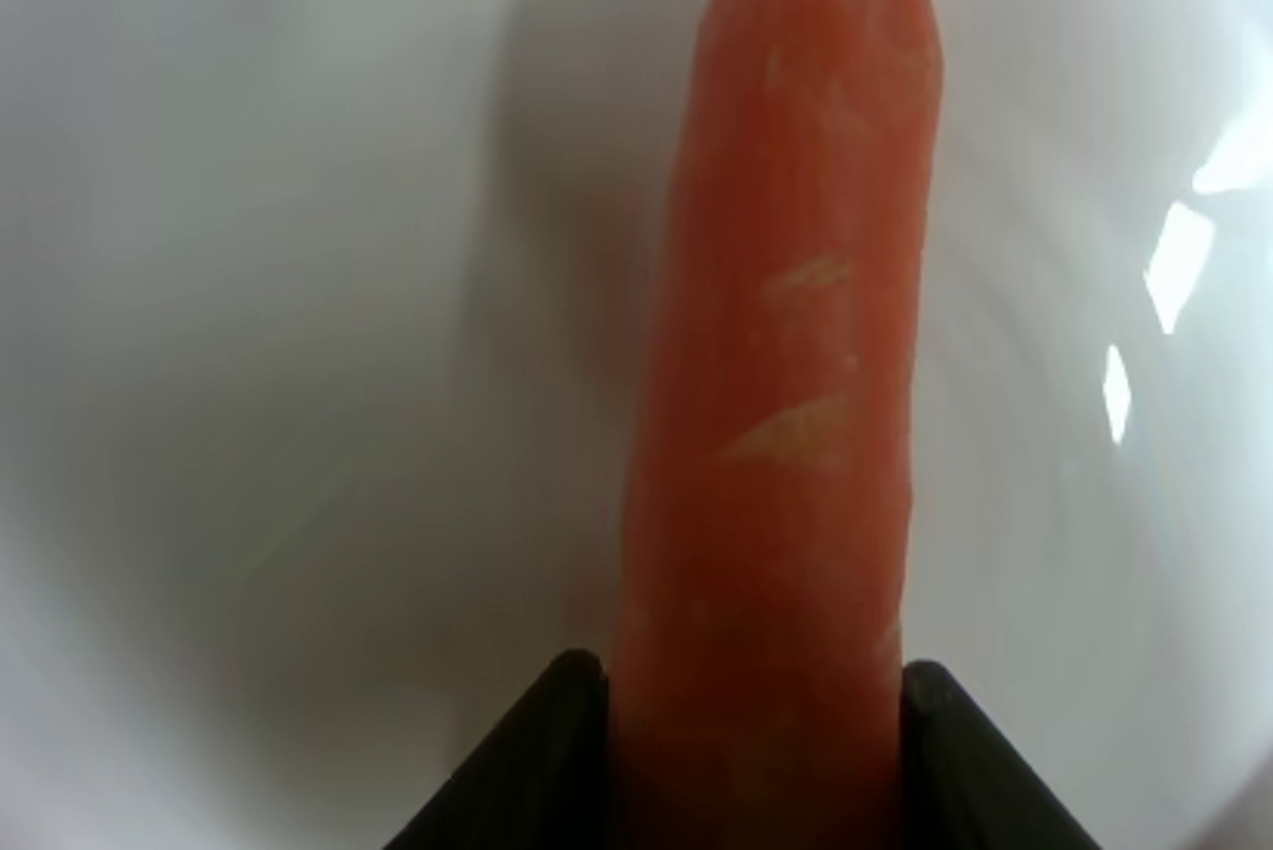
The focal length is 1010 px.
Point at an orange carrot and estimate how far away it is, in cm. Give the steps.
Location: (770, 474)
Edge pixels: (651, 339), (913, 354)
Apparent size = √((913 - 651)² + (354 - 339)²) = 262 px
Actual size ≈ 2.0 cm
Depth = focal length · actual size / apparent size = 1010 · 2.0 / 262 = 7.7 cm
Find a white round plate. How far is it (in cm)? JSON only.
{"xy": [224, 51], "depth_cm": 8.4}
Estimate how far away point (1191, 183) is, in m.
0.093
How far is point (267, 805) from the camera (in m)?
0.115
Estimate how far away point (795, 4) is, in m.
0.072
